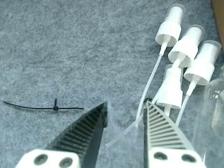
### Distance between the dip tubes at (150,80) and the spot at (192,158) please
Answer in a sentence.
The distance separating the dip tubes at (150,80) and the spot at (192,158) is roughly 9 cm.

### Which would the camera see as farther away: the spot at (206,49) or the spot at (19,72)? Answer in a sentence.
For the spot at (206,49) versus the spot at (19,72), the deeper object is the spot at (19,72).

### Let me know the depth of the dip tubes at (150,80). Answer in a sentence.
In camera coordinates, the dip tubes at (150,80) have a depth of 16 cm.

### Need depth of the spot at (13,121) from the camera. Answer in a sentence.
The picture puts the spot at (13,121) at a depth of 19 cm.

